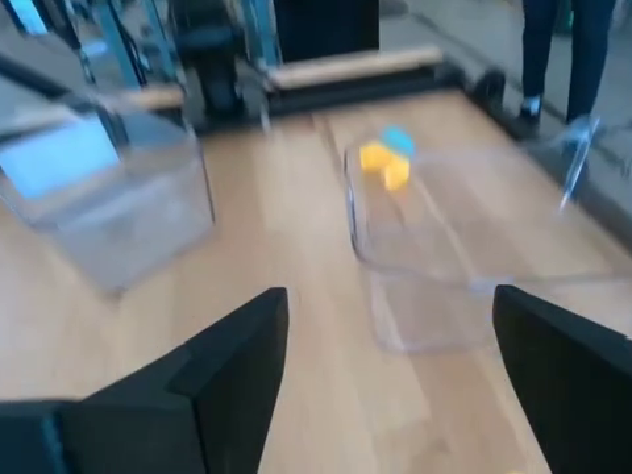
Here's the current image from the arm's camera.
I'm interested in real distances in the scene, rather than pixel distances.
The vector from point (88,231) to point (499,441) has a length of 1 foot.
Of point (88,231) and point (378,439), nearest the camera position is point (378,439).
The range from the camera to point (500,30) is 10 feet.
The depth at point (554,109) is 7 feet.
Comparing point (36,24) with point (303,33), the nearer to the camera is point (36,24).
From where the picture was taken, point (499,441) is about 1 foot away.
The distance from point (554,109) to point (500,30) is 4 feet.
